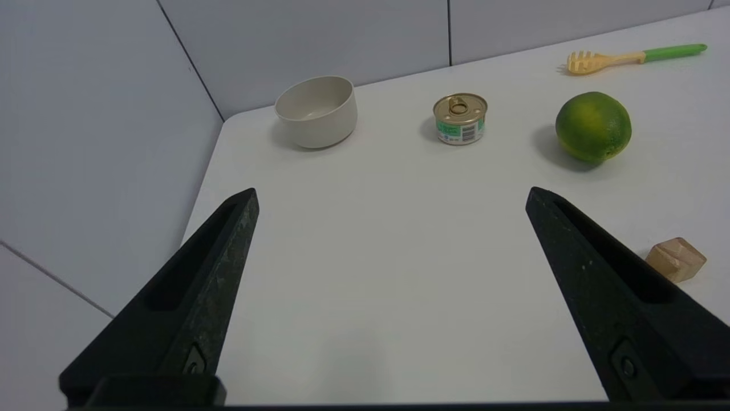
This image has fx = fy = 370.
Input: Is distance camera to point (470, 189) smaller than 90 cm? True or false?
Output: True.
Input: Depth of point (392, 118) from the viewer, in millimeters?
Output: ~535 mm.
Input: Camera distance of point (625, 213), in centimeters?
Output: ~34.8 cm.
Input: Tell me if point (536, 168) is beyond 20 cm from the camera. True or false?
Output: True.
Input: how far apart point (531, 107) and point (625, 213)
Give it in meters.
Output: ~0.198 m.
